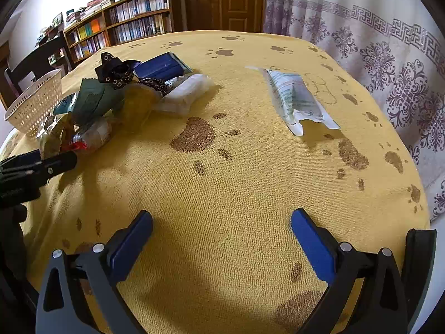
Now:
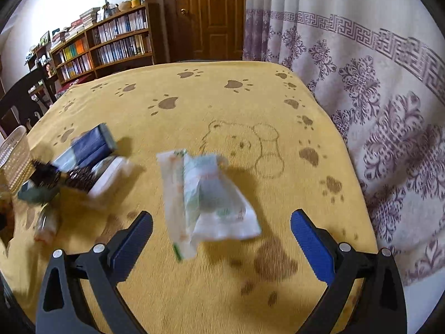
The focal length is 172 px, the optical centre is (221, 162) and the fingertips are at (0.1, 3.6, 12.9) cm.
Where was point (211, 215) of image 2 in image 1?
[301, 112]
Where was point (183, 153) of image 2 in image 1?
[267, 71]
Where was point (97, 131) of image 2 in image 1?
[167, 56]
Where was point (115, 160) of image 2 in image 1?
[192, 75]
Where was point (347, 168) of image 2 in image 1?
[379, 111]
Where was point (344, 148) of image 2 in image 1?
[372, 99]
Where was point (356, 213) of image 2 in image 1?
[393, 138]
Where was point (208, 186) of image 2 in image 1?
[299, 89]
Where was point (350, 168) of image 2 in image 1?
[381, 112]
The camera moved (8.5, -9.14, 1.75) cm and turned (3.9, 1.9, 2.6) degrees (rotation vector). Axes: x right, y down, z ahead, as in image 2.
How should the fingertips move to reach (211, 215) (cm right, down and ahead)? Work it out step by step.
In image 1: (301, 112)
Lens distortion: too large to triangulate
Depth by eye ≈ 14.5 cm
Right of the camera = (x - centre x) × depth / focal length = (211 - 221) × 14.5 / 172 = -0.8 cm
Down from the camera = (y - centre y) × depth / focal length = (215 - 162) × 14.5 / 172 = 4.5 cm
Offset = (right, down, depth) - fingertips = (-0.8, 4.5, 14.5) - (0.1, 3.6, 12.9) = (-0.9, 0.9, 1.6) cm
Between the fingers? maybe
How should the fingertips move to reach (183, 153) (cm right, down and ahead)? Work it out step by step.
In image 1: (267, 71)
Lens distortion: too large to triangulate
Depth by eye ≈ 17.1 cm
Right of the camera = (x - centre x) × depth / focal length = (183 - 221) × 17.1 / 172 = -3.8 cm
Down from the camera = (y - centre y) × depth / focal length = (153 - 162) × 17.1 / 172 = -0.9 cm
Offset = (right, down, depth) - fingertips = (-3.8, -0.9, 17.1) - (0.1, 3.6, 12.9) = (-3.9, -4.5, 4.2) cm
Between the fingers? no
